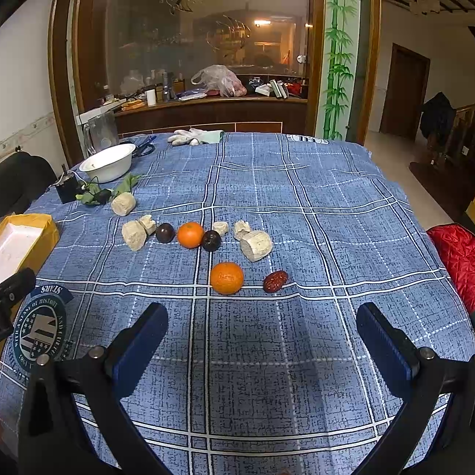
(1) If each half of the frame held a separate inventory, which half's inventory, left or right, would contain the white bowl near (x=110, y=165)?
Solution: Left.
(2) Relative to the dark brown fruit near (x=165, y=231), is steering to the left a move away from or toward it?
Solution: Toward.
